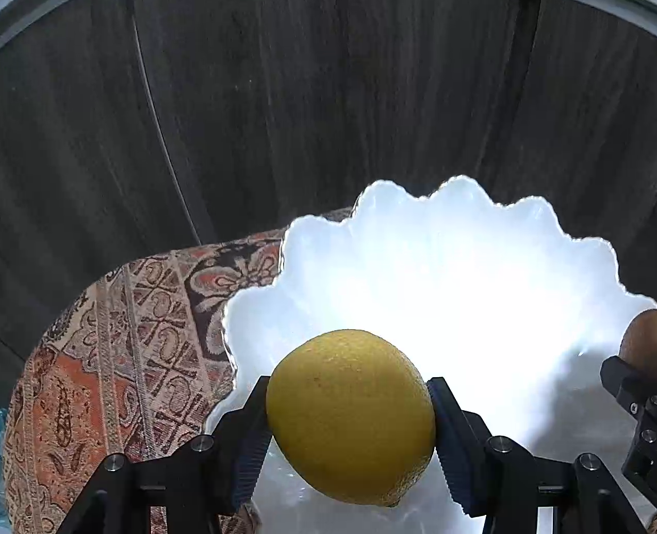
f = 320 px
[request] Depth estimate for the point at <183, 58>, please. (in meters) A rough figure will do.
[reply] Approximately 0.22 m
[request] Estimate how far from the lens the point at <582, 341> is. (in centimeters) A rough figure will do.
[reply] Approximately 17 cm
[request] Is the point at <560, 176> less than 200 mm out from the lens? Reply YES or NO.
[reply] NO
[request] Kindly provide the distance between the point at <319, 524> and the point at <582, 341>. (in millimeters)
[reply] Approximately 211 mm
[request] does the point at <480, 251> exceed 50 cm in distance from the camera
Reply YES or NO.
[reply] NO
